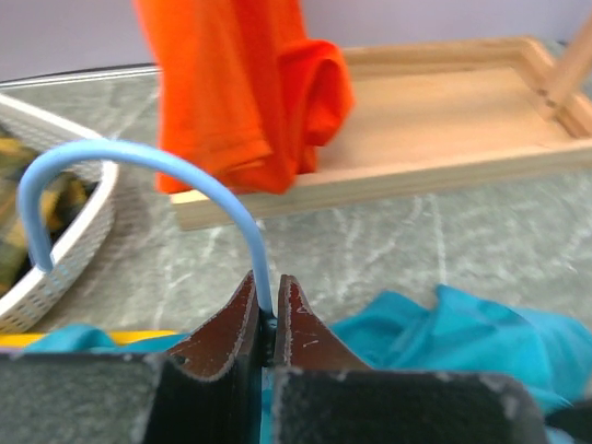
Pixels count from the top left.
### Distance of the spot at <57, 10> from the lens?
Somewhere near 56 centimeters.

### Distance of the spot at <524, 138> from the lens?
Somewhere near 60 centimeters.

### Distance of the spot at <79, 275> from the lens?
Somewhere near 43 centimeters.

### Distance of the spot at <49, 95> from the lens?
Somewhere near 59 centimeters.

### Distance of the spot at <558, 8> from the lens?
Somewhere near 72 centimeters.

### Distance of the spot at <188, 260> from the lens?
Somewhere near 46 centimeters.

